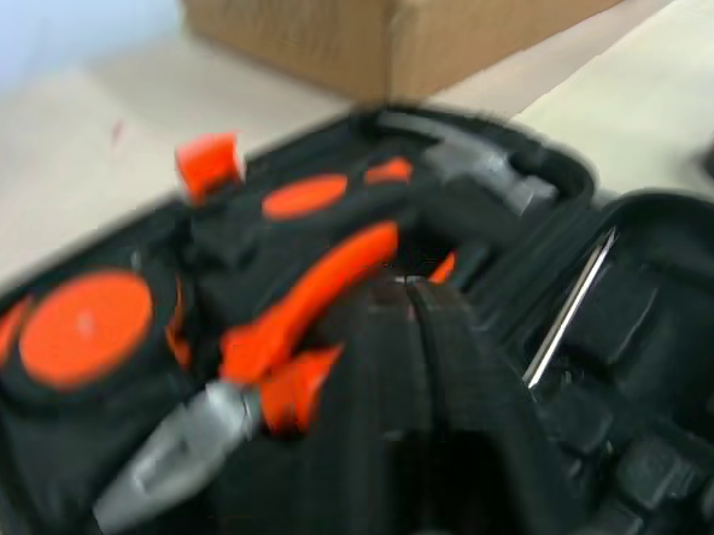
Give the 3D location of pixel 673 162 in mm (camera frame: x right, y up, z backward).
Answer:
(158, 53, -233)

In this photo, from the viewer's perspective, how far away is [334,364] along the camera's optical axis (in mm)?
69

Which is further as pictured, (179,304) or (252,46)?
(252,46)

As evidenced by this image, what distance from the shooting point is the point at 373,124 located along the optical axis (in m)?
0.235

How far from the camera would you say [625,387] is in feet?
0.454

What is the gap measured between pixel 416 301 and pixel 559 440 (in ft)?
0.246

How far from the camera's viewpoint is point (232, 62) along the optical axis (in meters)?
0.356

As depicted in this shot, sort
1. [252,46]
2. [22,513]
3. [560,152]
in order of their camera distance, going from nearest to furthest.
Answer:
1. [22,513]
2. [560,152]
3. [252,46]

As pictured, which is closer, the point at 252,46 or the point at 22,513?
the point at 22,513

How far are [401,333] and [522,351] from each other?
0.085 meters

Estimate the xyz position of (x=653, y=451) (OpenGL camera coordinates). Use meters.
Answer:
(0.075, -0.047, -0.118)

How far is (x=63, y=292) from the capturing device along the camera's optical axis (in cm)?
16.0

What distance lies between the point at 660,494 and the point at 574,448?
2.0cm

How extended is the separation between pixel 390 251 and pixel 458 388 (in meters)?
0.109

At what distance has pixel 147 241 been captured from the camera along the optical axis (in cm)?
17.6

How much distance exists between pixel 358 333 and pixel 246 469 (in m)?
0.063

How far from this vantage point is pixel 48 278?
0.167 m

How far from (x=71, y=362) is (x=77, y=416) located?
1.7cm

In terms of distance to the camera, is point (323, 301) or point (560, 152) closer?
point (323, 301)

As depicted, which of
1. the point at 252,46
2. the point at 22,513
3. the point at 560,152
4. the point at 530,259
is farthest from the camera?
the point at 252,46

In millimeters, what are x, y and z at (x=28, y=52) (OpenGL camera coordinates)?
(-295, 194, -432)

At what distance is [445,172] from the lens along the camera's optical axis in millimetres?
197

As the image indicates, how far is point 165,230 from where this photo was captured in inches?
7.01
